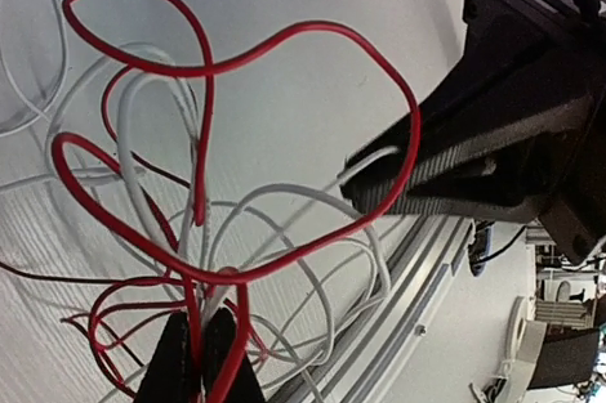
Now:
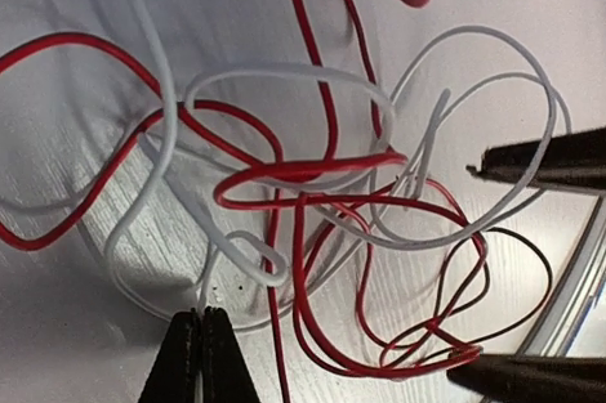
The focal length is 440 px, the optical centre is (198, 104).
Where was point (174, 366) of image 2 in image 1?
on the gripper
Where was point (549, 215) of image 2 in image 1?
hidden
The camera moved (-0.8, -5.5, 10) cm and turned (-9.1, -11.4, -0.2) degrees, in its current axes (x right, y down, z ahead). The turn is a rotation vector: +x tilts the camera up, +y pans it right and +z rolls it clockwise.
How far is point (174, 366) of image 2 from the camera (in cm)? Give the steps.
Same point in image 1: it moves with the camera, so can't triangulate
Estimated depth ~ 6.9 cm
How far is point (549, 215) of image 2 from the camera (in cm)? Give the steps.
Same point in image 1: hidden, so can't triangulate
Estimated depth ~ 19.4 cm
